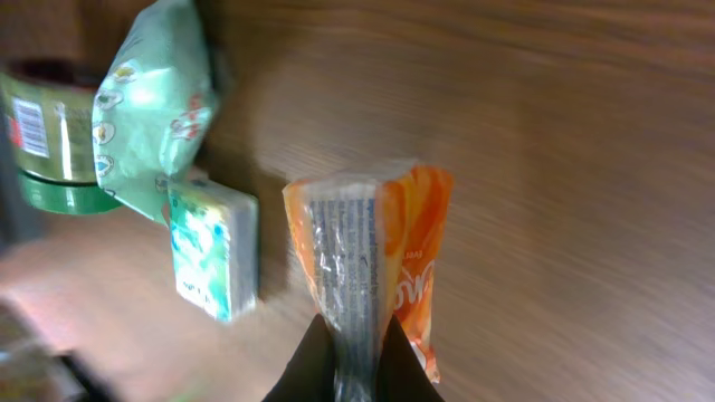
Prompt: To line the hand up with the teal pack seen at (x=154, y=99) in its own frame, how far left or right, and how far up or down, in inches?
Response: left 3.8, up 1.7

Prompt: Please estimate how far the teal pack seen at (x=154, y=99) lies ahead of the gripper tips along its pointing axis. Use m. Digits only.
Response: 0.105

